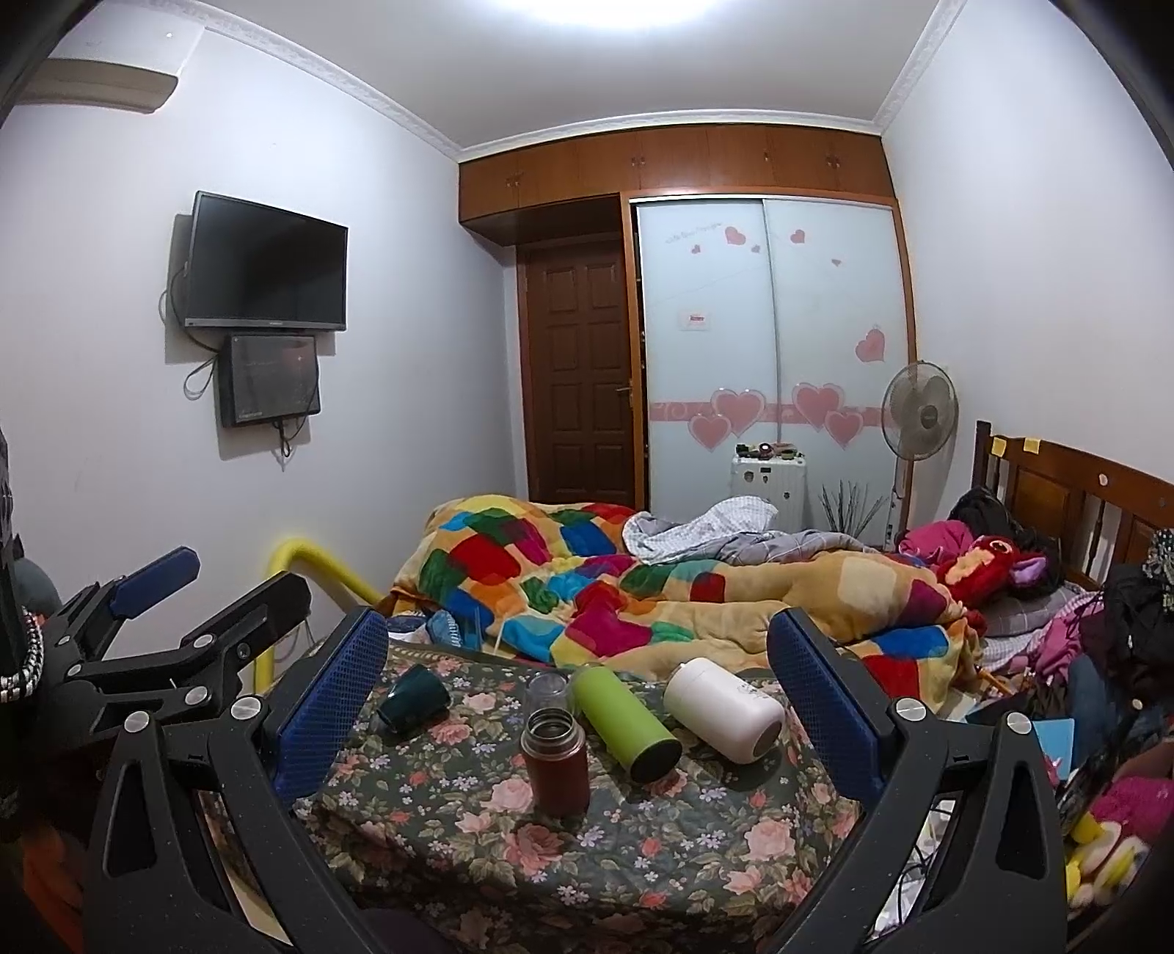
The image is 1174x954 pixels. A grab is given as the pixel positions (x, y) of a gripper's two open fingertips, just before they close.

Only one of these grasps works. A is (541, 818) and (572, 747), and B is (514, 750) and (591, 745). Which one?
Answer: B

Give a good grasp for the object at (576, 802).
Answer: [[510, 753], [596, 741]]

